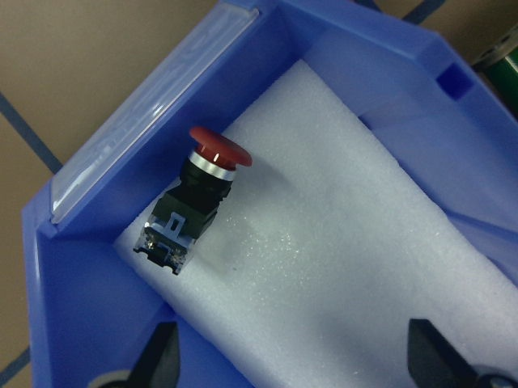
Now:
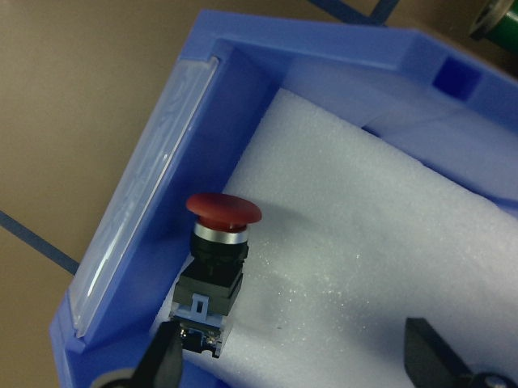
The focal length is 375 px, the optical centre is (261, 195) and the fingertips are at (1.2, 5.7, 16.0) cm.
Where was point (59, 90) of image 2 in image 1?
out of view
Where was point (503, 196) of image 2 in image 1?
[454, 210]
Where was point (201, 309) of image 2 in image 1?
[175, 227]
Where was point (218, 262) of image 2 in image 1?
[203, 190]
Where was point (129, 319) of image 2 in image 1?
[101, 223]
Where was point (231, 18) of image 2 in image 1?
out of view
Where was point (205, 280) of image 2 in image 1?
[187, 203]
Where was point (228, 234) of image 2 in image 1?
[219, 169]
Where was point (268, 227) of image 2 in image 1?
[251, 177]
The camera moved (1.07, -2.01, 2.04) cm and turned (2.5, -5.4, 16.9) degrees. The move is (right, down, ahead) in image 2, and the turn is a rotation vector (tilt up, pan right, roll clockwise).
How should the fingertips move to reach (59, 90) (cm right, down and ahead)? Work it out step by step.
In image 1: out of view, so can't triangulate
Estimated depth ≈ 25.5 cm
Right of the camera = (x − centre x) × depth ÷ focal length = (59 − 261) × 25.5 ÷ 375 = -13.7 cm
Down from the camera = (y − centre y) × depth ÷ focal length = (90 − 195) × 25.5 ÷ 375 = -7.1 cm
Offset = (right, down, depth) − fingertips = (-13.7, -7.1, 25.5) − (1.2, 5.7, 16.0) = (-14.9, -12.8, 9.5) cm
Between the fingers? no
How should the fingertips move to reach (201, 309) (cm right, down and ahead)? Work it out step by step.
In image 1: (175, 227)
Lens distortion: small
With the camera's turn undone = (175, 227) rotated by (-2.5, 5.4, -16.9) degrees = (226, 261)
Parallax in y = 261 − 309 = -48 px
Pixels from centre = 261 − 195 = 66 px
Depth = (focal length × move down − pixels from centre × move ahead) ÷ parallax = (375 × (-2.01) − 66 × 2.04) ÷ (-48) = (-753.75 − 134.64) ÷ (-48) = -888.39 ÷ (-48) = 18.5 cm
Right of the camera = (x − centre x) × depth ÷ focal length = (201 − 261) × 18.5 ÷ 375 = -3.0 cm
Down from the camera = (y − centre y) × depth ÷ focal length = (309 − 195) × 18.5 ÷ 375 = 5.6 cm
Offset = (right, down, depth) − fingertips = (-3.0, 5.6, 18.5) − (1.2, 5.7, 16.0) = (-4.2, -0.1, 2.5) cm
Between the fingers? no
